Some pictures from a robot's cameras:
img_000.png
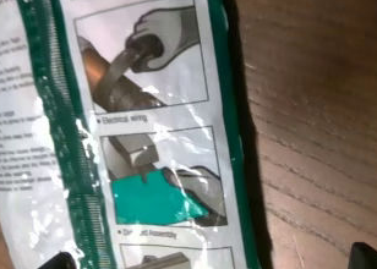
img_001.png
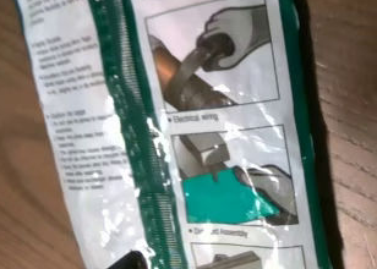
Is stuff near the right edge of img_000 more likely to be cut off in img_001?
yes
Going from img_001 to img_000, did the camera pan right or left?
right
